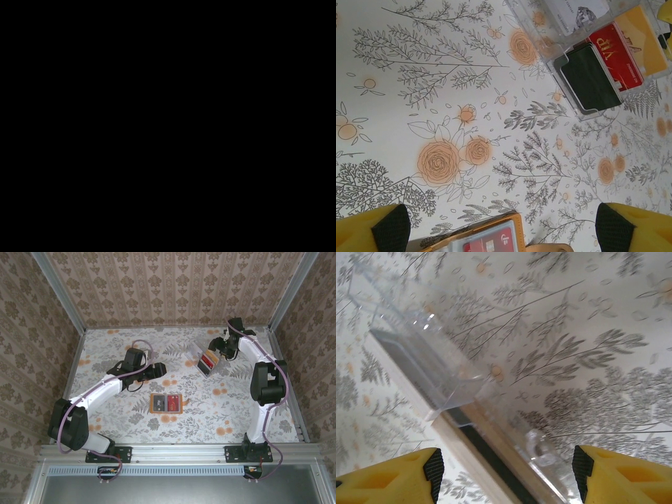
[request] How much distance separates the camera from the surface at [517, 103]?
A. 0.282 meters
B. 0.156 meters
[reply] A
[request] I want to know how far the surface at [533, 190] is from the camera.
A. 0.281 meters
B. 0.528 meters
[reply] A
[request] depth check: the surface at [560, 44] vs the surface at [478, 4], which is farther
A. the surface at [478, 4]
B. the surface at [560, 44]
[reply] B
[request] How far is the surface at [529, 85] from where the picture was taken?
A. 0.297 meters
B. 0.188 meters
[reply] A
[request] Work out how far the surface at [500, 188] is from the camera's viewpoint.
A. 0.255 meters
B. 0.555 meters
[reply] A
[request] How much distance lies between the surface at [560, 44] and the surface at [645, 195], point to point?
A. 0.623 meters
B. 0.439 meters
C. 0.309 meters
[reply] C
[request] Could you estimate how far the surface at [645, 195] is from the camera?
A. 0.426 meters
B. 0.123 meters
C. 0.229 meters
D. 0.792 meters
[reply] A
